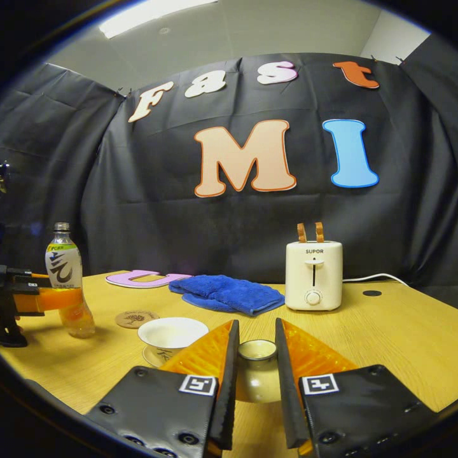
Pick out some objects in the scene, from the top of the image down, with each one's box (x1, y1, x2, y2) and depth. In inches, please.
blue letter I: [323, 120, 378, 188], 24.5 in
orange letter M: [194, 120, 296, 197], 27.1 in
white toaster: [284, 241, 343, 311], 16.4 in
blue towel: [169, 275, 284, 316], 20.1 in
round wooden coaster: [115, 310, 159, 329], 12.9 in
white bowl: [137, 317, 209, 361], 8.5 in

